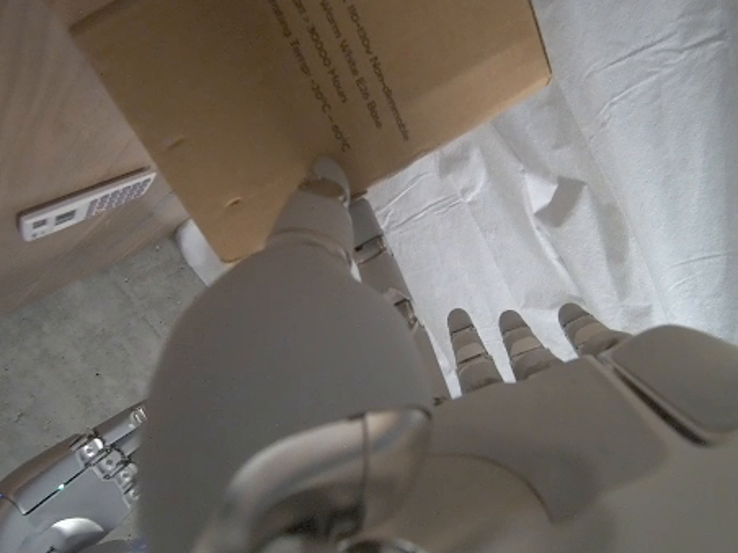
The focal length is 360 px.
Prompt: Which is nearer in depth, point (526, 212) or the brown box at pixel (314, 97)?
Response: the brown box at pixel (314, 97)

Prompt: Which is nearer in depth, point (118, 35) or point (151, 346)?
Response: point (118, 35)

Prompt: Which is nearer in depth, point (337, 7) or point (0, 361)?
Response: point (337, 7)

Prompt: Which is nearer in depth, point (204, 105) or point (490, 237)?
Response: point (204, 105)

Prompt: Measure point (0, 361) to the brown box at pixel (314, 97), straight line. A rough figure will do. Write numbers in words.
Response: seventy-five centimetres

